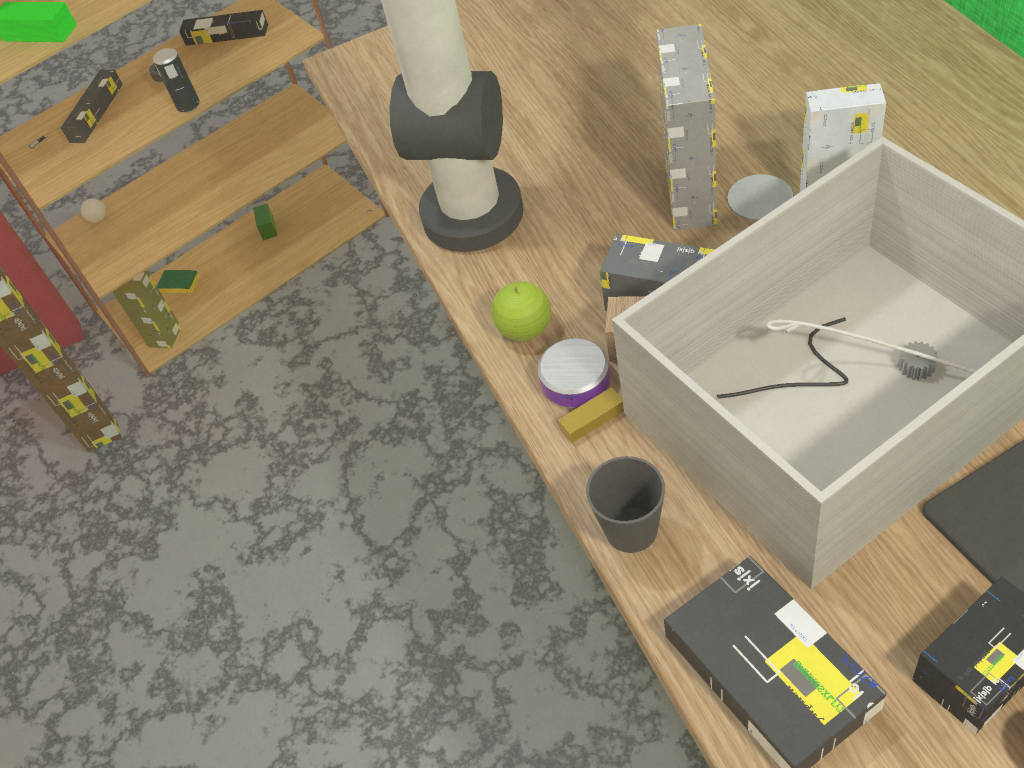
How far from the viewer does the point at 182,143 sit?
327.1 centimetres

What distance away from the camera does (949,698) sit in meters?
1.015

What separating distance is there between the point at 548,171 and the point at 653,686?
999 mm

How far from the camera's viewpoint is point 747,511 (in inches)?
45.42

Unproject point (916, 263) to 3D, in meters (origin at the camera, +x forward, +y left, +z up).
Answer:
(1.335, -0.488, 0.146)

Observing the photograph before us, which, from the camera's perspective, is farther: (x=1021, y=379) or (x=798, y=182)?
(x=798, y=182)

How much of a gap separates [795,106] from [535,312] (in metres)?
0.541

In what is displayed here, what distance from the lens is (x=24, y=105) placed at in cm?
352.4

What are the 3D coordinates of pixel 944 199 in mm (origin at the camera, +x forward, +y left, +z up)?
(1231, -481, 205)

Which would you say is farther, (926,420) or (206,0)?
(206,0)

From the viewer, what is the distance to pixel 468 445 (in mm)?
2438

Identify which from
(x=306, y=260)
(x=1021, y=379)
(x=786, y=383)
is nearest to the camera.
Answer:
(x=1021, y=379)

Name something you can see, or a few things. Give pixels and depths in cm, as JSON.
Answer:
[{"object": "coaster", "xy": [758, 196], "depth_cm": 147.6}]

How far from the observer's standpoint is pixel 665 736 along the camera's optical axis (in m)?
1.980

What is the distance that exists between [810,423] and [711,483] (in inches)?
5.78

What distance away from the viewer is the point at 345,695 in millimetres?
2125

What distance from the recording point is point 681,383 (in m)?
1.109

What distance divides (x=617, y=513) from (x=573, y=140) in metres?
0.636
